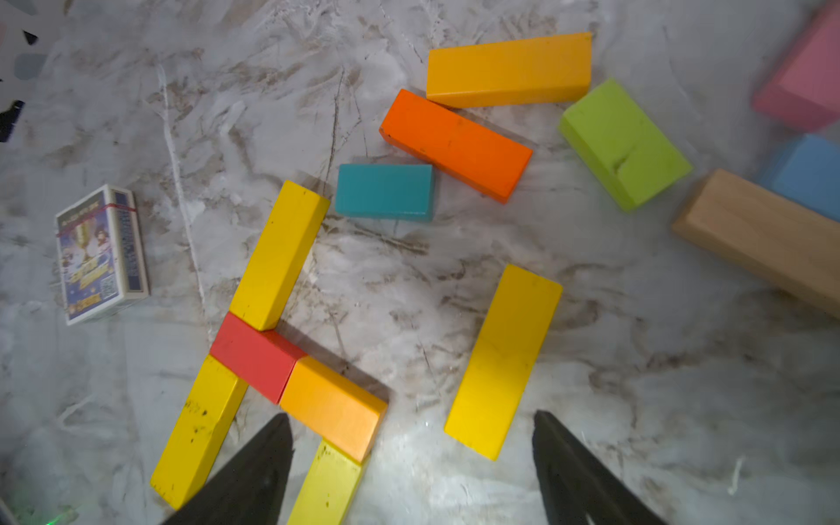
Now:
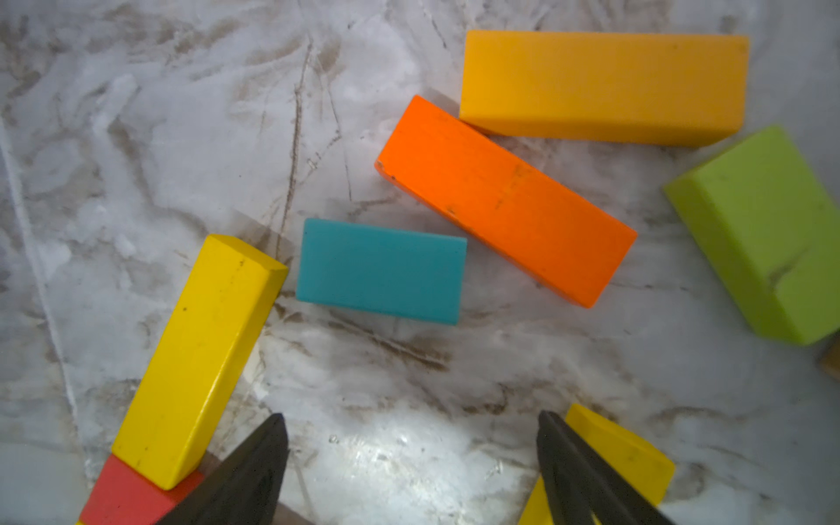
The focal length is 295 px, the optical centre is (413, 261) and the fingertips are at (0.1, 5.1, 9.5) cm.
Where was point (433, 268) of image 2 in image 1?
[412, 183]
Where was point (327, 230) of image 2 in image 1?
[352, 170]
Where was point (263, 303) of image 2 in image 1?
[315, 218]
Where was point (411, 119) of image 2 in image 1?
[399, 102]
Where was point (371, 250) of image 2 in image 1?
[377, 177]
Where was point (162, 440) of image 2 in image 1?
[257, 300]
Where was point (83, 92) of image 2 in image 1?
[215, 113]
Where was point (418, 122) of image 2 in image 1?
[402, 103]
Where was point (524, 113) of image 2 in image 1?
[464, 91]
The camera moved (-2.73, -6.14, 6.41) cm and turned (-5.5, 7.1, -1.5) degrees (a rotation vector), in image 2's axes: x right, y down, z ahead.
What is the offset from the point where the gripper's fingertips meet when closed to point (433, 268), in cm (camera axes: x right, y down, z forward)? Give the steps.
Match in image 1: (412, 183)
Lens distortion: small, but non-square pixels can throw off triangulation
Depth ~ 10.3 cm
Right of the camera = (x - centre x) * depth / focal length = (433 - 413) * 10.3 / 295 = 0.7 cm
Down from the camera = (y - centre y) * depth / focal length = (268 - 261) * 10.3 / 295 = 0.2 cm
Offset = (right, down, depth) - fingertips = (0.7, 0.2, 10.3) - (0.1, 5.1, 9.5) = (0.6, -4.9, 0.8) cm
Is that point where the fingertips would close? no
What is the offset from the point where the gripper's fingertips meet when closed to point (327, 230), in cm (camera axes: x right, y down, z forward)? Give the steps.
Match in image 1: (352, 170)
Lens distortion: small, but non-square pixels can throw off triangulation
Depth ~ 10.7 cm
Right of the camera = (x - centre x) * depth / focal length = (327 - 413) * 10.7 / 295 = -3.1 cm
Down from the camera = (y - centre y) * depth / focal length = (230 - 261) * 10.7 / 295 = -1.1 cm
Offset = (right, down, depth) - fingertips = (-3.1, -1.1, 10.7) - (0.1, 5.1, 9.5) = (-3.2, -6.2, 1.2) cm
Is that point where the fingertips would close? no
